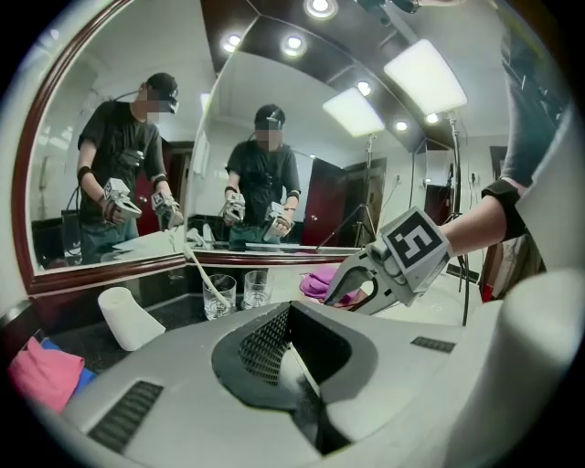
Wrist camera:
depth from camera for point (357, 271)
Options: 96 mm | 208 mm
208 mm
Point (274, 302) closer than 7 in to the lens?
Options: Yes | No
No
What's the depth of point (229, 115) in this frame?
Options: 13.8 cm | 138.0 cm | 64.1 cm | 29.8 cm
138.0 cm
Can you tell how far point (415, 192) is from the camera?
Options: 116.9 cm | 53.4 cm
116.9 cm
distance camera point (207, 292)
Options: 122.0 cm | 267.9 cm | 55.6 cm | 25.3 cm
25.3 cm
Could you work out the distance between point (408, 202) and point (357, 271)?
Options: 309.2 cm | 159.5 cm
159.5 cm
